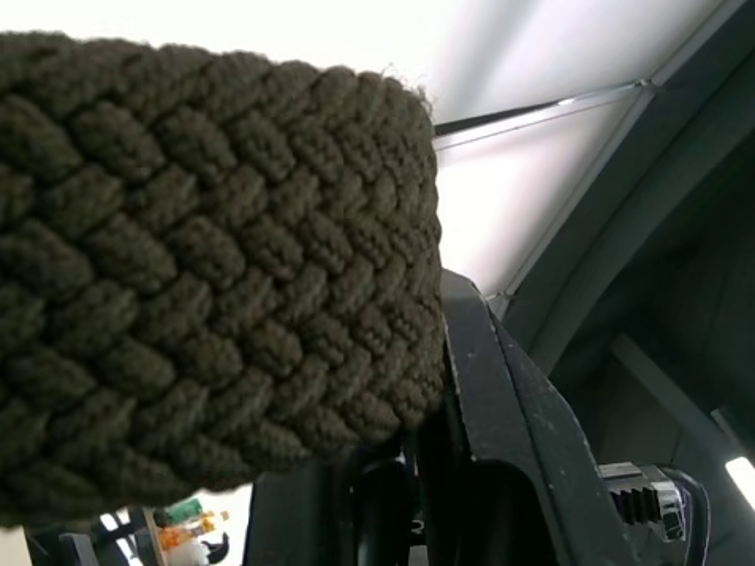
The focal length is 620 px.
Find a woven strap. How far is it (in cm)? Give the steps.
Location: (124, 192)
Edges: (140, 46), (140, 503)
Apparent span = 503 − 46 = 457 px
True span ≈ 4.1 cm
Distance = focal length × true span ÷ apparent span = 620 × 4.1 ÷ 457 = 5.6 cm
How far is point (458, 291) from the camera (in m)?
0.079
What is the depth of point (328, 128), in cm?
6.0
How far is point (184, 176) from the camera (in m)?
0.056
